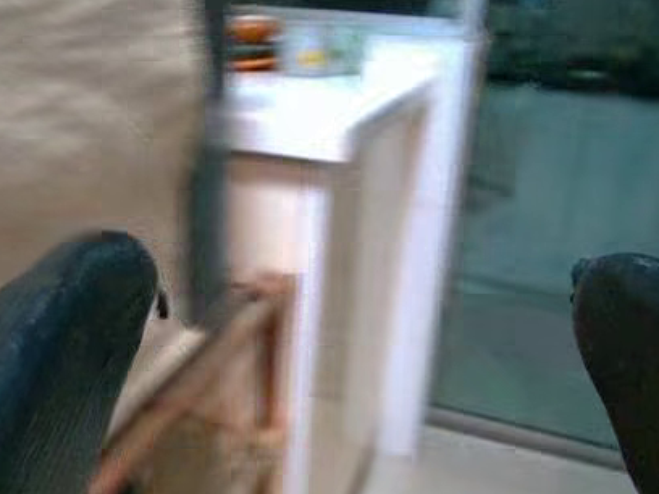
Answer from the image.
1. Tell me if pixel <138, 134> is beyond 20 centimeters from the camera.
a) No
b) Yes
b)
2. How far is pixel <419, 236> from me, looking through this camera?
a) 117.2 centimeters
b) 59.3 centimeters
a)
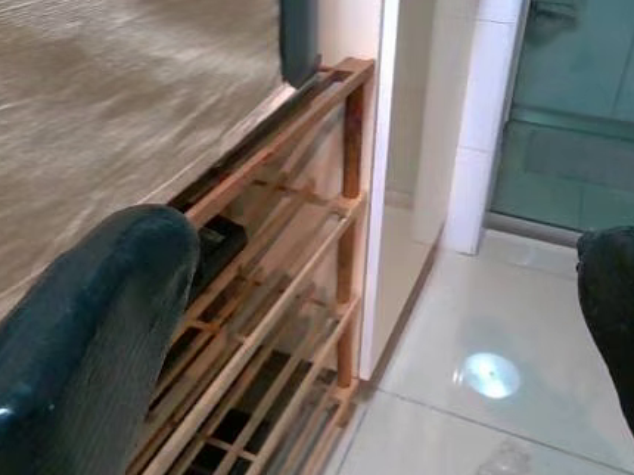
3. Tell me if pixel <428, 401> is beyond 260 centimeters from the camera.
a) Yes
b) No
b)
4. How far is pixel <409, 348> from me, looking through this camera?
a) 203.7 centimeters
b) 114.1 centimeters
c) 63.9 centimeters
b)
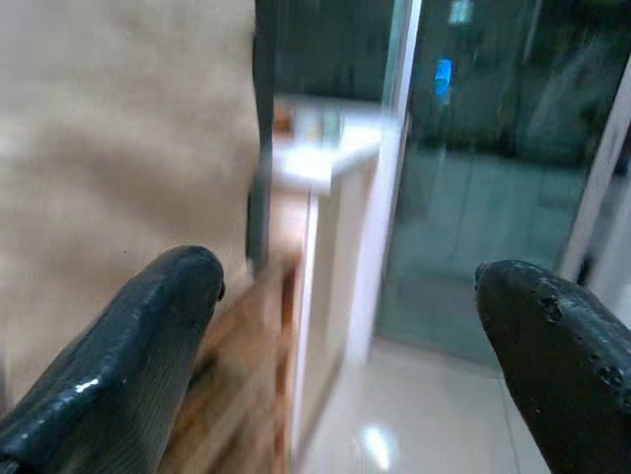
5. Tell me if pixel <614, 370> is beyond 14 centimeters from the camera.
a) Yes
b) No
b)
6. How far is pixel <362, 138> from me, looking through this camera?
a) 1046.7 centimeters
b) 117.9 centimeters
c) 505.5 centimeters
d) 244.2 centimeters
b)
